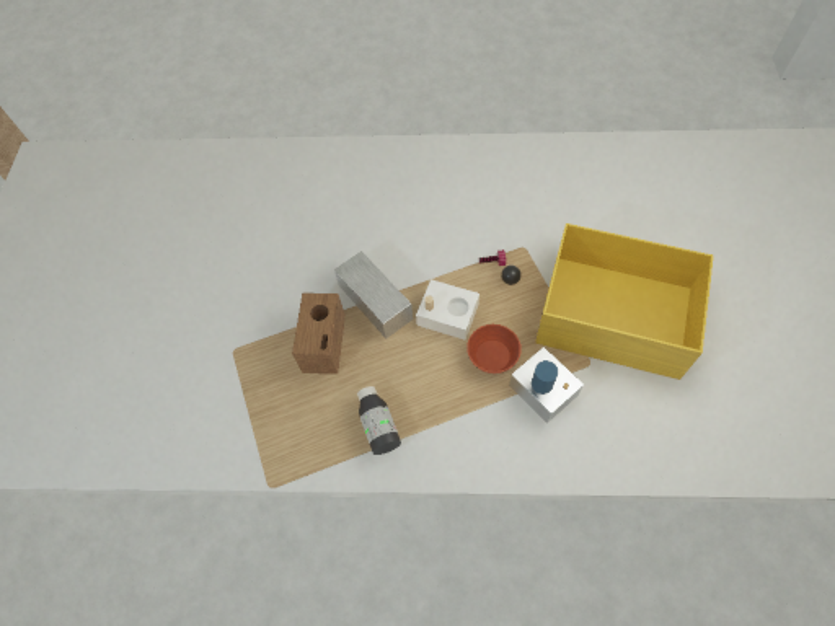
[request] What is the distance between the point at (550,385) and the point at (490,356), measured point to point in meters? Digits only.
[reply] 0.139
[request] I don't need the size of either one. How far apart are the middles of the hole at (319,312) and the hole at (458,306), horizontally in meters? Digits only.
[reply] 0.228
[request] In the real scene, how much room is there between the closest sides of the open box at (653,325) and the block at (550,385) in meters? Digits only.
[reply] 0.026
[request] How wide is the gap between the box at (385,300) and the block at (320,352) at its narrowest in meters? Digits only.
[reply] 0.027
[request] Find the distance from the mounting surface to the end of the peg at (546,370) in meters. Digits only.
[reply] 0.051
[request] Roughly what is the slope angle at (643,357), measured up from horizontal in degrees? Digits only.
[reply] 90
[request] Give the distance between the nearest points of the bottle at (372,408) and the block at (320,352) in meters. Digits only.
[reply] 0.059
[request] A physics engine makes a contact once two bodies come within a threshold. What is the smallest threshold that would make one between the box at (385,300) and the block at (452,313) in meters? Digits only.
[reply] 0.011
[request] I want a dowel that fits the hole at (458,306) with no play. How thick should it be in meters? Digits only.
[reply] 0.037
